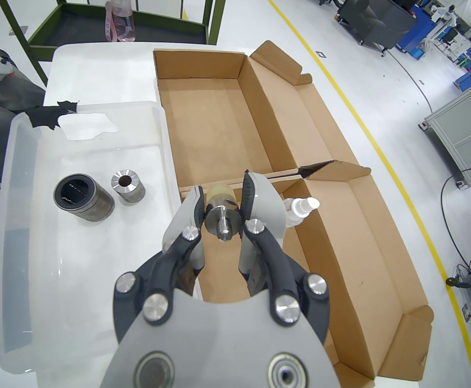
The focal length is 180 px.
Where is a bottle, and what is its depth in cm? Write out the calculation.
Location: (123, 19)
Edges: (113, 21), (133, 19)
Span in pixels = √((133 − 113)² + (21 − 19)²) = 20 px
Physical span ≈ 7.7 cm
Depth = focal length × physical span / span in pixels = 180 × 7.7 / 20 = 69.3 cm
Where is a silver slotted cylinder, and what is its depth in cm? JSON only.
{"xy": [126, 183], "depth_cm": 27.0}
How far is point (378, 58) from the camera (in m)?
2.522
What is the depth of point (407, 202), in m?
1.389
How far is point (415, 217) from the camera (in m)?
1.355
